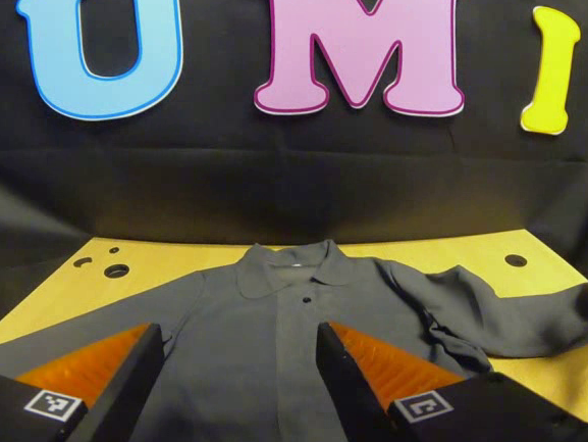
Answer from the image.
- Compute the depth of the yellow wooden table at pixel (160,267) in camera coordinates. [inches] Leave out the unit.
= 23.2
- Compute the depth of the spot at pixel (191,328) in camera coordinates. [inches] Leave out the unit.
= 17.8
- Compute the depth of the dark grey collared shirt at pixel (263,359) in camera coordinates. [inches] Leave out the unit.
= 15.7
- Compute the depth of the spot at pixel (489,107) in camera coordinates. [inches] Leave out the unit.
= 17.7
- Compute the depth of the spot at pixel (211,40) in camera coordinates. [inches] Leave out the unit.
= 16.0
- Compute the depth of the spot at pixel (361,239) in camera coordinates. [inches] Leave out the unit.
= 25.8
